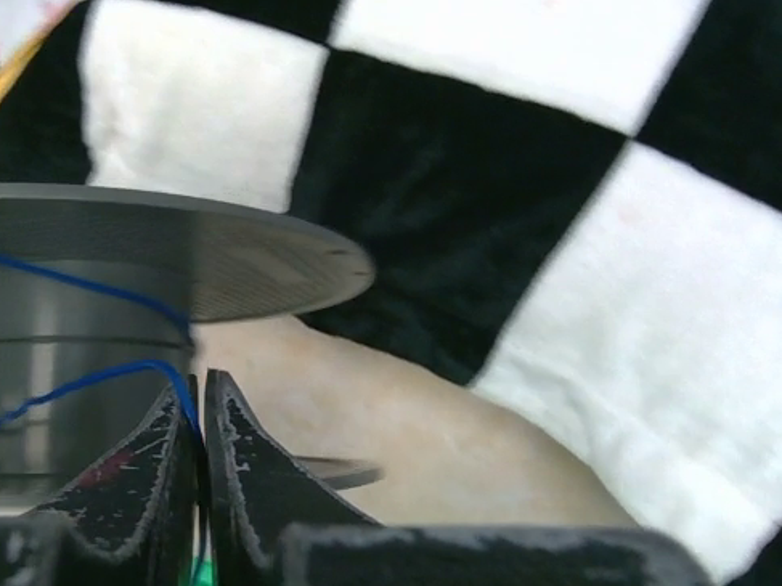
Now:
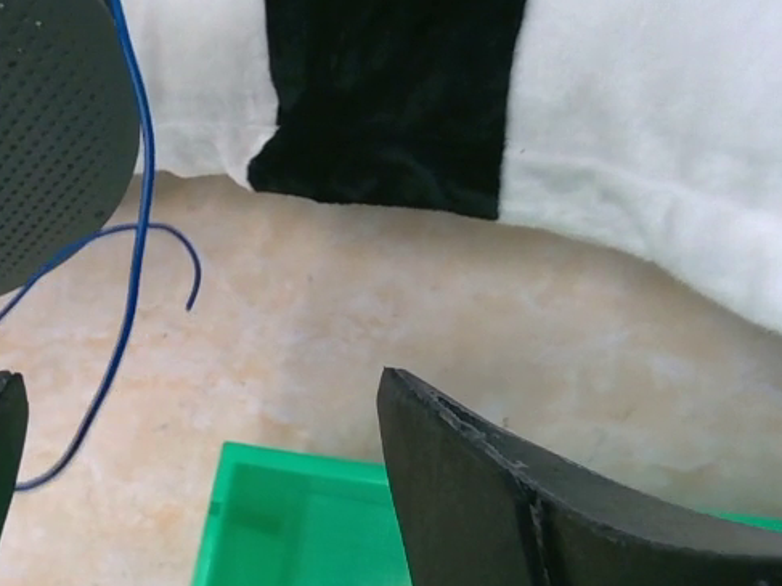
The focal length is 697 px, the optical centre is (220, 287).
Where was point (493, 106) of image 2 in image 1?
[505, 302]
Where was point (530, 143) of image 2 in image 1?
[524, 342]
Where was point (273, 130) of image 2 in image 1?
hidden
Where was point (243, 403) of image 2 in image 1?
hidden
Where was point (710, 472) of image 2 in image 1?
out of view
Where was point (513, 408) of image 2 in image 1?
hidden
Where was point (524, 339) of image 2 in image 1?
[441, 478]
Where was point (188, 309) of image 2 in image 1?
hidden
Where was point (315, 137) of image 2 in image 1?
hidden
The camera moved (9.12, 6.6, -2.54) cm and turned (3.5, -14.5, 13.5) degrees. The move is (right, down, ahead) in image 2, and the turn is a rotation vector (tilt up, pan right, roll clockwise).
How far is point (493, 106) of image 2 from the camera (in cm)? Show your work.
Match in image 1: (505, 302)
Lens distortion: small
With the camera's turn undone = (505, 302) rotated by (-3.5, 14.5, -13.5) degrees = (739, 250)
Disparity in x = 739 - 493 = 246 px
Pixels from centre = 739 - 220 = 519 px
Depth = (focal length × move right - pixels from centre × move ahead) / disparity = (697 × 9.12 - 519 × (-2.54)) / 246 = (6356.64 - (-1318.26)) / 246 = 7674.9 / 246 = 31.2 cm
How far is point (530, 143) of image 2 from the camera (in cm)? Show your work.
Match in image 1: (524, 342)
Lens distortion: small
With the camera's turn undone = (524, 342) rotated by (-3.5, 14.5, -13.5) degrees = (777, 289)
Disparity in x = 777 - 530 = 247 px
Pixels from centre = 777 - 220 = 557 px
Depth = (focal length × move right - pixels from centre × move ahead) / disparity = (697 × 9.12 - 557 × (-2.54)) / 247 = (6356.64 - (-1414.78)) / 247 = 7771.42 / 247 = 31.5 cm
